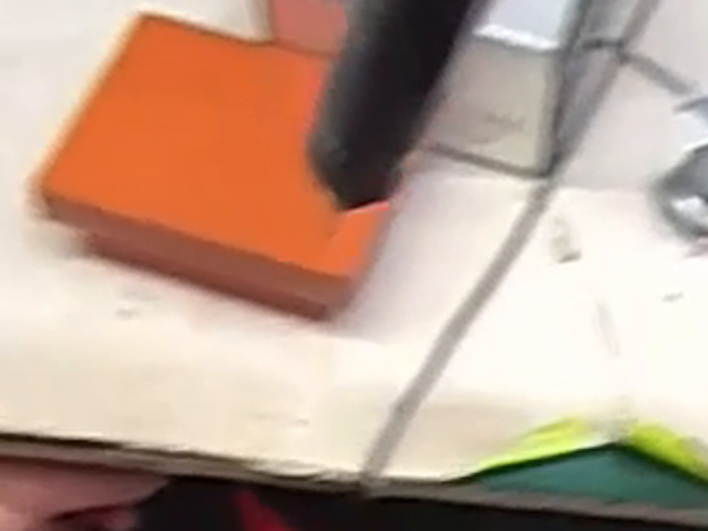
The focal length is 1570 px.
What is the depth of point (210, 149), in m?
0.620
